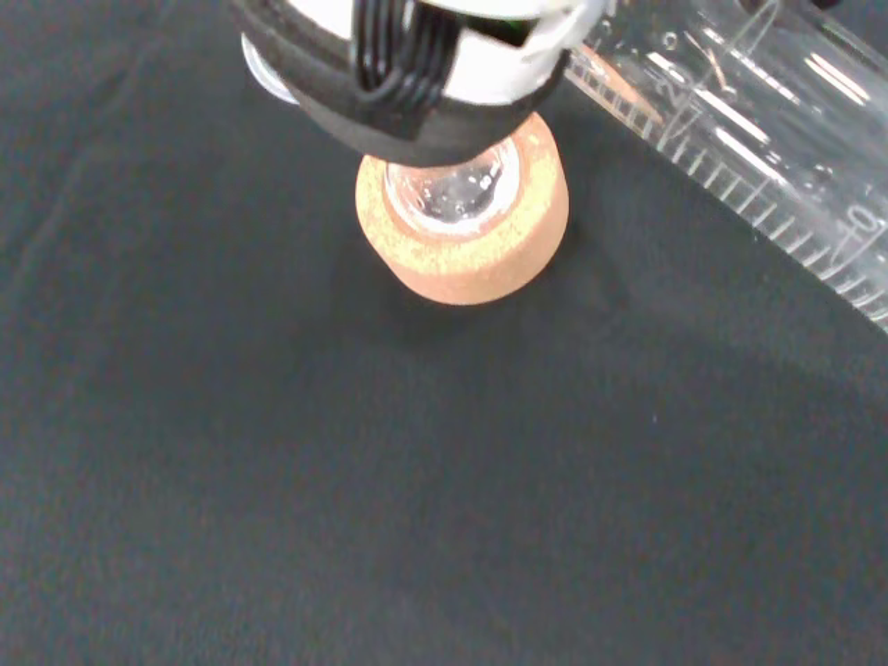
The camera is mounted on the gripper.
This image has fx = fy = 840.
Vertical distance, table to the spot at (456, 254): 3.0 cm
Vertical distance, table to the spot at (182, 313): 0.0 cm
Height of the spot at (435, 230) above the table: 2.9 cm
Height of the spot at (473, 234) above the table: 2.9 cm
